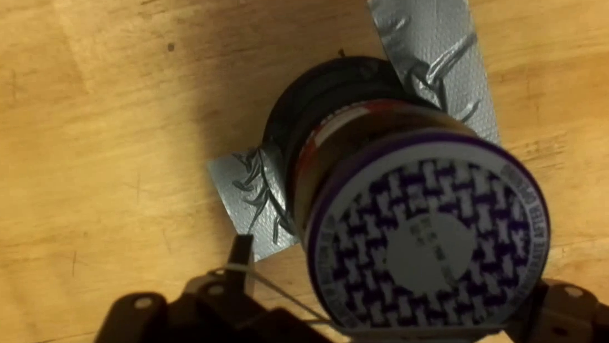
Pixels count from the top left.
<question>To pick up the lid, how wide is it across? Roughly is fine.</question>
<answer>about 6 centimetres</answer>
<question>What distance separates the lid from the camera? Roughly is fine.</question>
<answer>about 10 centimetres</answer>
